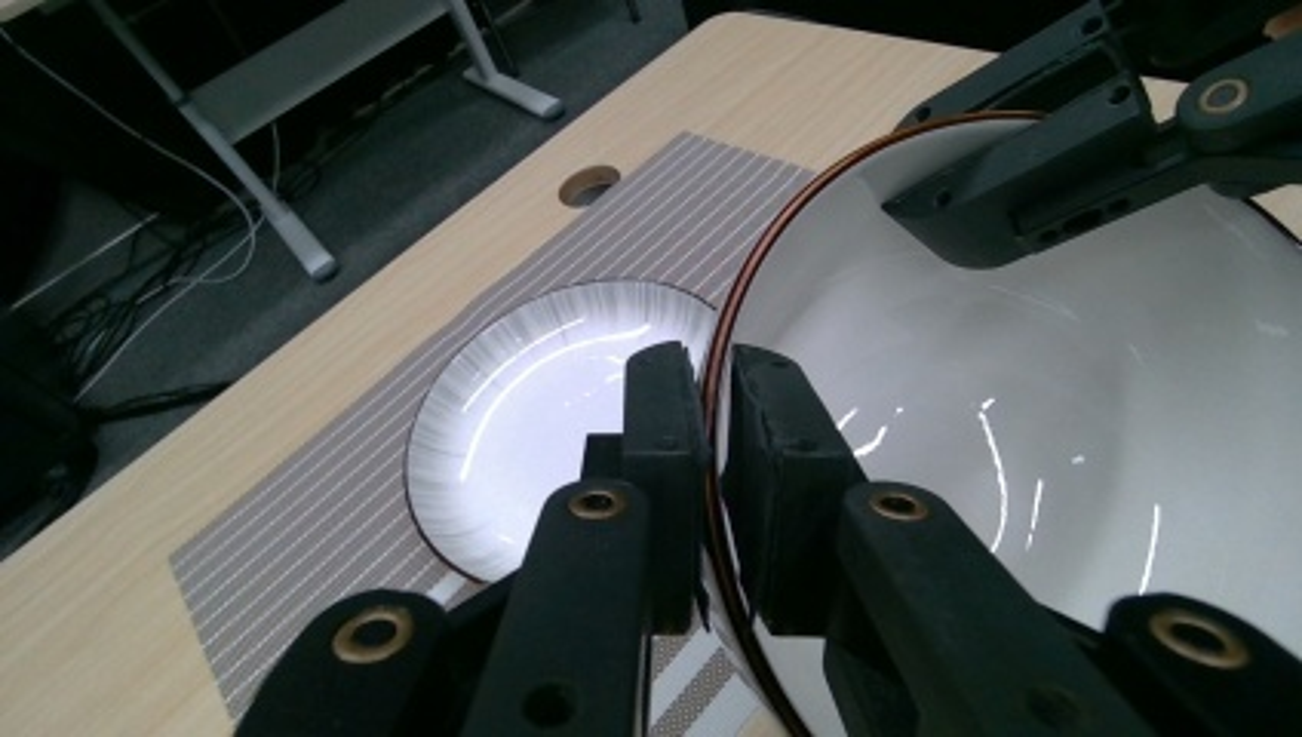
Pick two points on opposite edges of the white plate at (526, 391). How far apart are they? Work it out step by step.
Actual size ≈ 17.6 cm
Edge pixels: (421, 533), (648, 283)
Size in the image = √((648 − 421)² + (533 − 283)²) = 338 px
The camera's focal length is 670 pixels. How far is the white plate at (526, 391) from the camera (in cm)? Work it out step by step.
Depth = focal length × actual size ÷ size in the image = 670 × 17.6 ÷ 338 = 34.9 cm
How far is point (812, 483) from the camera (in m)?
0.068
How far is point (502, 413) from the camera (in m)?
0.373
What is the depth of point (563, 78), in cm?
206.0
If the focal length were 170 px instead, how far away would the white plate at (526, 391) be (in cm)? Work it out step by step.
Depth = focal length × actual size ÷ size in the image = 170 × 17.6 ÷ 338 = 8.9 cm
